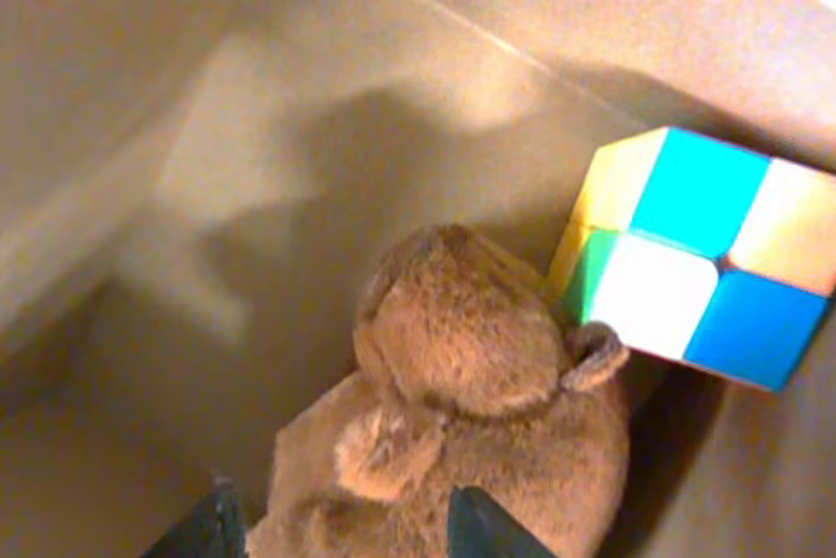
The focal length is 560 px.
Q1. Tell me the end-effector-frame translation to the colourful cube @ (709,242). Tell me briefly.
A1. Move the gripper 82 millimeters right, 32 millimeters up and 51 millimeters forward.

Q2. Work out how far the gripper fingertips are from the brown teddy bear @ (481,402). Tell me briefly.
A2. Something like 44 millimeters.

